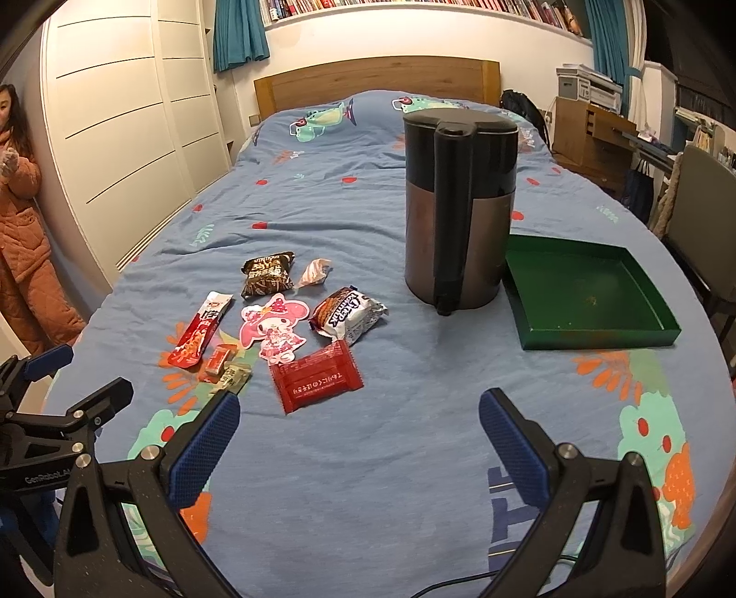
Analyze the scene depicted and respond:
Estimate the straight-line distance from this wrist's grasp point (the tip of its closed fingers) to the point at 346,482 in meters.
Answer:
0.145

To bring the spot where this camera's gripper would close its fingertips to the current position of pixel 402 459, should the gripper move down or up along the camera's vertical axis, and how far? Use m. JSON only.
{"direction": "down", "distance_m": 0.098}

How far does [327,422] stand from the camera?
0.261 m

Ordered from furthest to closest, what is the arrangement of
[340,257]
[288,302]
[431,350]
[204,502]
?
[340,257] > [288,302] > [431,350] > [204,502]

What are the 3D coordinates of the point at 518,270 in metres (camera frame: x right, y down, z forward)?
(0.248, -0.059, 0.391)

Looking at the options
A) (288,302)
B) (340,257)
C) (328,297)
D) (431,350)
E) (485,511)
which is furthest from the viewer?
(340,257)

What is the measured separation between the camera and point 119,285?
0.544 meters

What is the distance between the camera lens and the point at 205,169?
138.2cm

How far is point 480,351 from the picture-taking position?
29.6 centimetres

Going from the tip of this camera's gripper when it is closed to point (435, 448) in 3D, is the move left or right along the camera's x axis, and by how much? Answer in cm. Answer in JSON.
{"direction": "right", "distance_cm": 6.7}

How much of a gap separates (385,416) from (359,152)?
1.016 m

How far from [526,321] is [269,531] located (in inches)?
13.44

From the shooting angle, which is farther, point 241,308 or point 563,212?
point 563,212

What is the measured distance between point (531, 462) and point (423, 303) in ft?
1.011

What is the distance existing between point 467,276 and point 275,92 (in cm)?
187.0

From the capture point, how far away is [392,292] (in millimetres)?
383

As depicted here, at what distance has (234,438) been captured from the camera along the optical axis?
255 mm

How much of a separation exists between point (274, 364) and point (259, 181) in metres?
0.789

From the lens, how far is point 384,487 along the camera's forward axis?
0.208 m

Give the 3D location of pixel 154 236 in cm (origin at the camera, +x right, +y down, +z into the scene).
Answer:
(-95.7, -33.5, 103.5)

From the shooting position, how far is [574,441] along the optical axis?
0.194m

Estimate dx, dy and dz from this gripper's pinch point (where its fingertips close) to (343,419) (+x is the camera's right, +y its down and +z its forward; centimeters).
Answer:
(-1.7, 7.2, 13.3)

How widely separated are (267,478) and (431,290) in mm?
291

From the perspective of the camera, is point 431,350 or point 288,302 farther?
point 288,302

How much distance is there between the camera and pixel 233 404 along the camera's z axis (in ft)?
0.337

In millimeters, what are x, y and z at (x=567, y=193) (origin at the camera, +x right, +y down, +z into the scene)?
(599, -330, 603)

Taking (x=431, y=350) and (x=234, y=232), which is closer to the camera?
(x=431, y=350)
